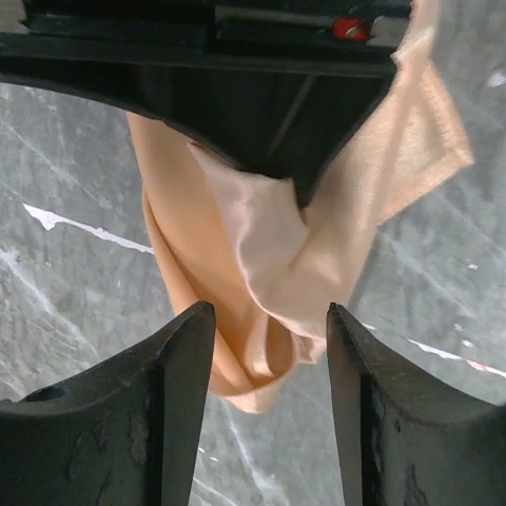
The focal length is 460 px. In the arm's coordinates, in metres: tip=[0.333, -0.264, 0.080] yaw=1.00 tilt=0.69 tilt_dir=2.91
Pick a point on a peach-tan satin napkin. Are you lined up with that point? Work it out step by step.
Peach-tan satin napkin: at (259, 257)
Going straight down, the gripper lands at: (300, 275)
Offset right in the picture ≈ -0.013 m
Offset up in the picture ≈ 0.009 m
Picture right, in the arm's axes = (cos(yaw), sin(yaw)) = (cos(1.00), sin(1.00)) = (0.540, 0.841)
Picture up, in the arm's axes = (-sin(yaw), cos(yaw)) = (-0.841, 0.540)
Move = offset right × picture right + offset up × picture up = -0.013 × (0.540, 0.841) + 0.009 × (-0.841, 0.540) = (-0.015, -0.006) m
Target = tip + move = (0.333, -0.264) + (-0.015, -0.006) = (0.318, -0.270) m
Length of the move = √((-0.015)² + (-0.006)²) = 0.016 m
Lined up (within 0.02 m)? 0.016 < 0.02, so yes
